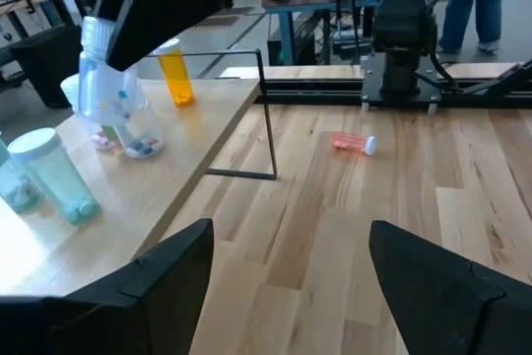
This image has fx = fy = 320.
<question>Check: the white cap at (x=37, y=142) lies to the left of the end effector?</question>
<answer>yep</answer>
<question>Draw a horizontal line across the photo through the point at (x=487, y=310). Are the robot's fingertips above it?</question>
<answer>Yep.</answer>
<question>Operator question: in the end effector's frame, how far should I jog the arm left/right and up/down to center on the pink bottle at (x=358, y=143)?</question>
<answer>You'd move 11.9cm right and 5.4cm down.</answer>
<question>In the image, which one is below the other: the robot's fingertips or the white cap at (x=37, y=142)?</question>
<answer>The robot's fingertips appear below the white cap at (x=37, y=142) in the image.</answer>
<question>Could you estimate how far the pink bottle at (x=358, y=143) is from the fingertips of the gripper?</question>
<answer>It measures 38.4cm.</answer>
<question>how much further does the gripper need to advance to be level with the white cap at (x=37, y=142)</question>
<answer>Approximately 8.6cm.</answer>
